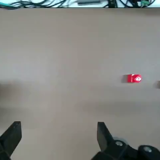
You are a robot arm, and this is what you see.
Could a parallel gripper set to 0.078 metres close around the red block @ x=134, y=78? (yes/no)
Yes

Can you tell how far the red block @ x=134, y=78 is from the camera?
Somewhere near 19 inches.

